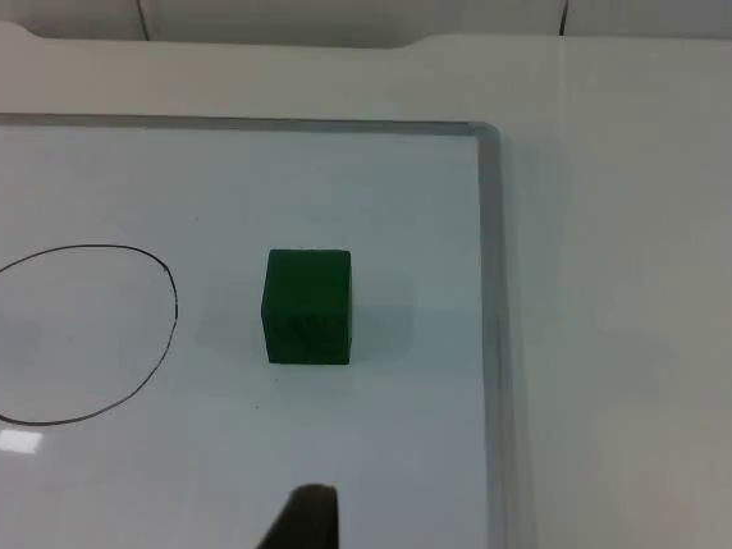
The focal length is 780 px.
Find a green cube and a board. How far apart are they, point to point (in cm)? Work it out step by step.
Green cube: at (309, 282), depth ~ 44.7 cm
Board: at (172, 480), depth ~ 42.7 cm
Offset in the image plane ~ 13.2 cm
Depth offset = 44.7 - 42.7 = 2.0 cm
Distance = sqrt(offset in the image plane**2 + depth offset**2) = sqrt(13.2**2 + 2.0**2) = 13.4 cm
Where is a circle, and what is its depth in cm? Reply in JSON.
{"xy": [69, 326], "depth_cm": 50.0}
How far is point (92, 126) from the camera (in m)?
0.639
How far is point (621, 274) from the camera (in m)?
0.517
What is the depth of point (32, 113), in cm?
65.3
